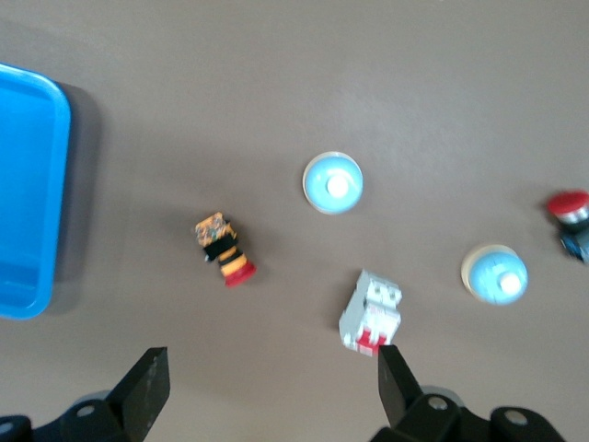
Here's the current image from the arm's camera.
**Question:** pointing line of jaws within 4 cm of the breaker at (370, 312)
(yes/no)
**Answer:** no

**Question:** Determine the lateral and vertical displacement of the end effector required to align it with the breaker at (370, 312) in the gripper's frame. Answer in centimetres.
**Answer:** 8.6 to the right, 5.2 down

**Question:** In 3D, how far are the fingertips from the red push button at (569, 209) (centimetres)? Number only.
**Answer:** 36.3

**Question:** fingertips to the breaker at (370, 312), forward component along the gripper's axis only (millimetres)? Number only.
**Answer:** 186

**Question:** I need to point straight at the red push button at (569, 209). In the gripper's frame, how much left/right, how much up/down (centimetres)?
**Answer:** 29.5 to the right, 4.9 up

